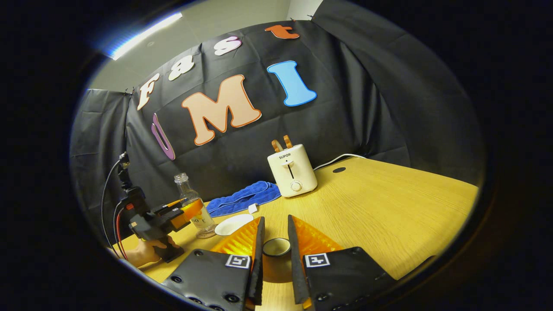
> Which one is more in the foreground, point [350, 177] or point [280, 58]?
Point [350, 177].
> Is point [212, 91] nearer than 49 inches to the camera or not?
Yes.
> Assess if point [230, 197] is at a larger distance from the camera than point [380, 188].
Yes.
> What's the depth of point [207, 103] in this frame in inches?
25.4 inches.
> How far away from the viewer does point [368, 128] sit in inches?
24.1 inches.
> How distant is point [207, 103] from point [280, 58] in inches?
21.0 inches.
